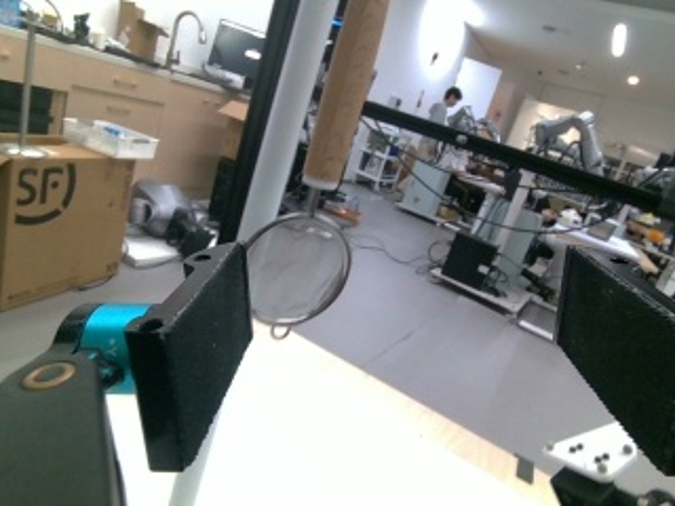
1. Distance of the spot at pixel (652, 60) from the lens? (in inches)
172.5 in
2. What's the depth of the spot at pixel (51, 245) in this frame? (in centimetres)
164.0 cm
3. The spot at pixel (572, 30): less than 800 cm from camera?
yes
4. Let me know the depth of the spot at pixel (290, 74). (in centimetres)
24.6 cm
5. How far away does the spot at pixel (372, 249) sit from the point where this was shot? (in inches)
134.1 in
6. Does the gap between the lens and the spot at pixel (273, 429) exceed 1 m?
no
